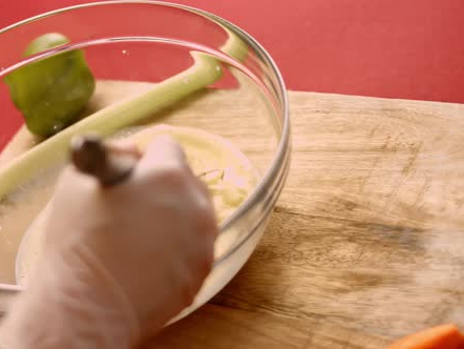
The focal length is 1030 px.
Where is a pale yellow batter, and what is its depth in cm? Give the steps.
Position in the image: (201, 161)
Edges: (18, 253), (245, 157)
Size in pixels = √((245 − 18)² + (253 − 157)²) = 246 px
Real size ≈ 19.0 cm
Depth = focal length × real size / size in pixels = 1030 × 19.0 / 246 = 79.6 cm
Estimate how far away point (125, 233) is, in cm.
55.7
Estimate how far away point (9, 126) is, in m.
0.93
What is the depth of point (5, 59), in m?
0.91
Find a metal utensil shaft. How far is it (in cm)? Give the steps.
Position in the image: (101, 160)
Edges: (70, 144), (129, 175)
Size in pixels = √((129 − 70)² + (175 − 144)²) = 67 px
Real size ≈ 3.4 cm
Depth = focal length × real size / size in pixels = 1030 × 3.4 / 67 = 52.3 cm
